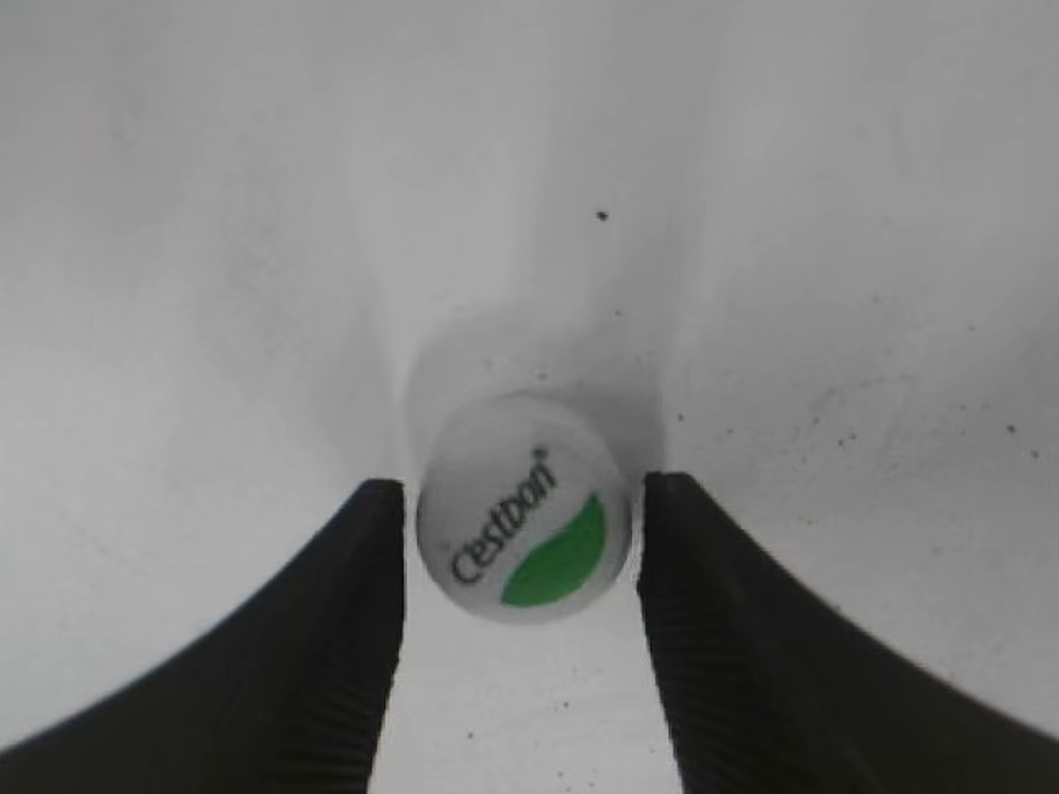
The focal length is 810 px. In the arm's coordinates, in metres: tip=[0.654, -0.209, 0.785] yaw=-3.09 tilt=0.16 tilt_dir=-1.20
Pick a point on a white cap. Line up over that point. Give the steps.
White cap: at (525, 533)
Where the gripper would land: (525, 537)
Error right in the image ~ 0.000 m
Error up in the image ~ 0.006 m
Image right, in the arm's axes = (cos(yaw), sin(yaw)) = (cos(-3.09), sin(-3.09)) = (-0.999, -0.052)
Image up, in the arm's axes = (-sin(yaw), cos(yaw)) = (0.052, -0.999)
Move = error right * image right + error up * image up = 0.000 * (-0.999, -0.052) + 0.006 * (0.052, -0.999) = (0.000, -0.006) m
Target = tip + move = (0.654, -0.209) + (0.000, -0.006) = (0.654, -0.215) m
Length of the move = sqrt(0.000**2 + (-0.006)**2) = 0.006 m
Lined up before moving (within 0.02 m)? 0.006 < 0.02, so yes
